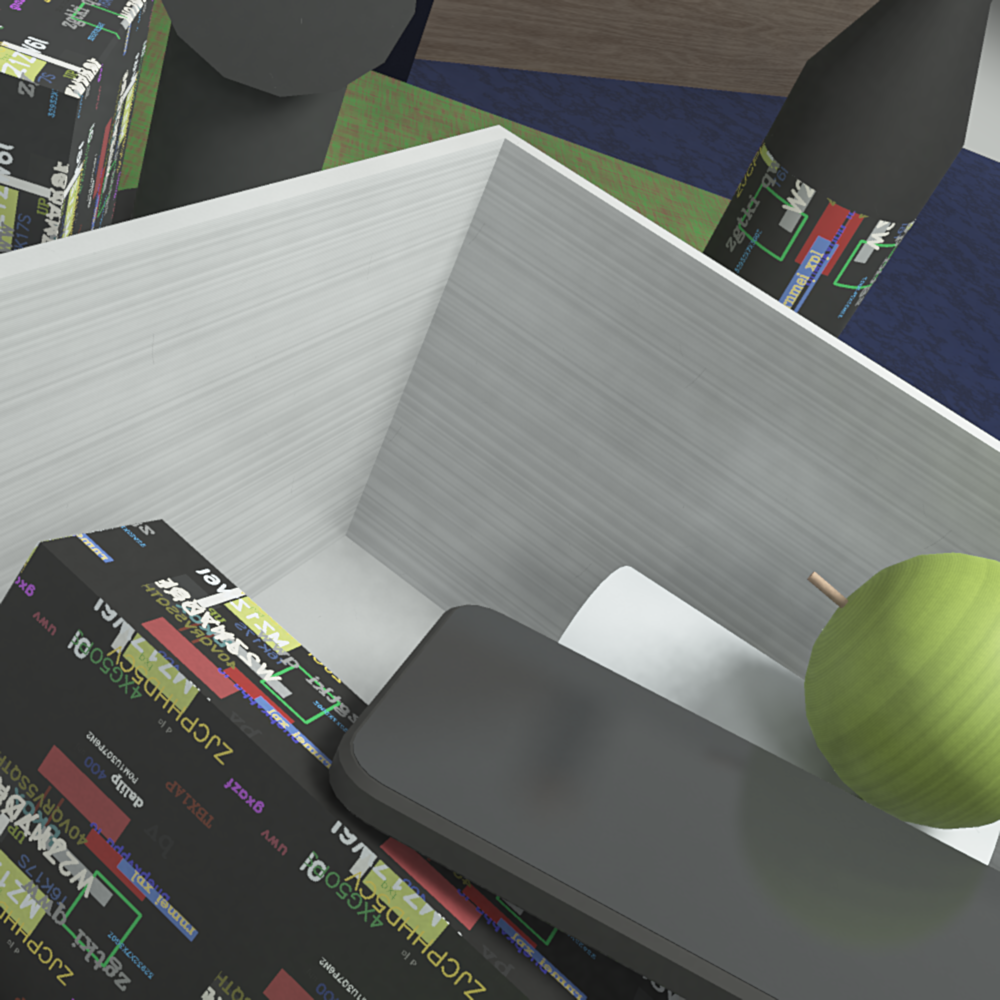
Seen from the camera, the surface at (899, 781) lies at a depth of 24.6 cm.
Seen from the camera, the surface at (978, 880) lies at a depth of 23.5 cm.
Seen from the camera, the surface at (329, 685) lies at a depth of 22.3 cm.
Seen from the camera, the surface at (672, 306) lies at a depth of 34.1 cm.
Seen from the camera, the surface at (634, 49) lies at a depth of 380.5 cm.
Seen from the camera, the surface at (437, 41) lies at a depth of 328.4 cm.
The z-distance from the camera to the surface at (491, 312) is 37.3 cm.
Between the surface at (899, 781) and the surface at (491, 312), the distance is 19.5 cm.
